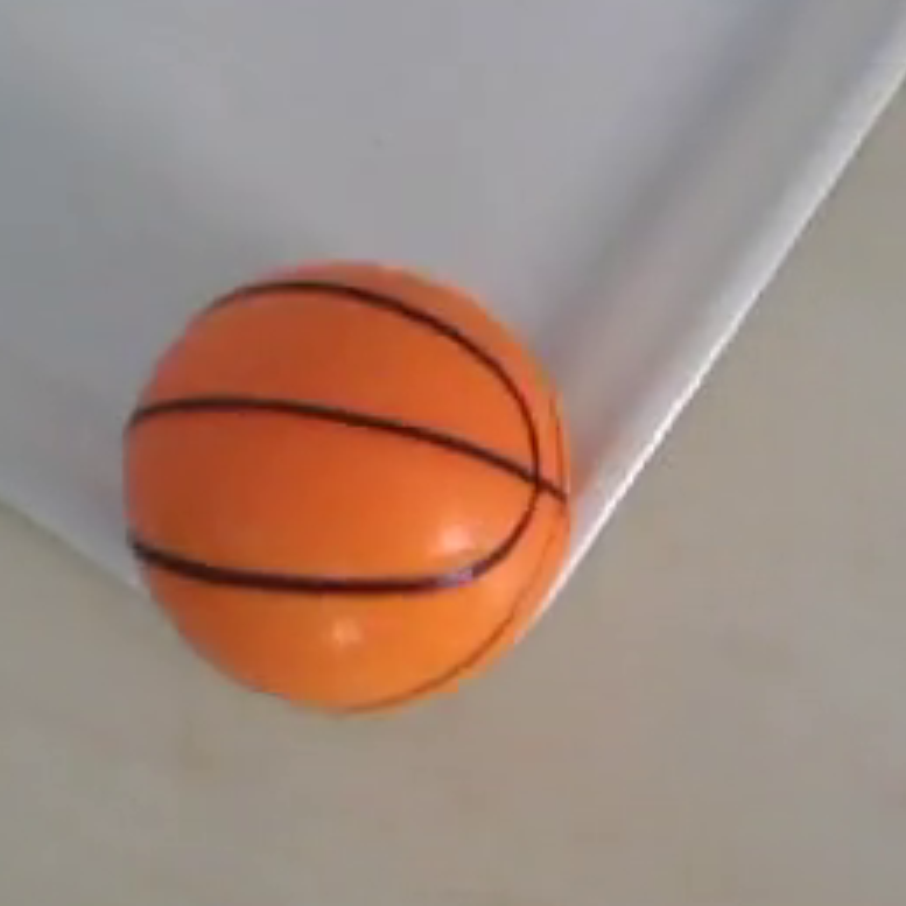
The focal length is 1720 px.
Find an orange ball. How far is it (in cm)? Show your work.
Location: (351, 466)
Edges: (127, 487), (568, 487)
Apparent size = 568 - 127 = 441 px
True size ≈ 5.6 cm
Distance = focal length × true size / apparent size = 1720 × 5.6 / 441 = 21.8 cm
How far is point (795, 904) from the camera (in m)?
0.261
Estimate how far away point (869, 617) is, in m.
0.262
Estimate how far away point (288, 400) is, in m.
0.209
